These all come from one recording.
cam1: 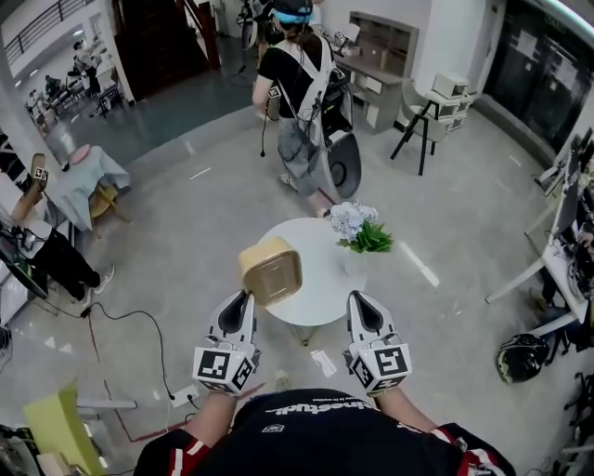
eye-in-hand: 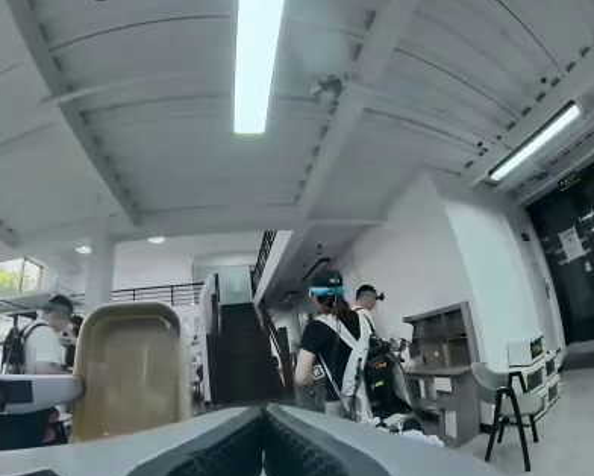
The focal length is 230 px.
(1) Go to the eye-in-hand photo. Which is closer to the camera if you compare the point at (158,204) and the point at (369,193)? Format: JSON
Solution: {"estimate": "point at (158,204)"}
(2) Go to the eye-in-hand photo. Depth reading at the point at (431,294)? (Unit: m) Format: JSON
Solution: {"estimate_m": 2.55}
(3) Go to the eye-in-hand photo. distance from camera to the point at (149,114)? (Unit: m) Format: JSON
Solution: {"estimate_m": 1.55}
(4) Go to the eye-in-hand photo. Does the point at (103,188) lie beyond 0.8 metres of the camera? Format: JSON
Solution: {"estimate": true}
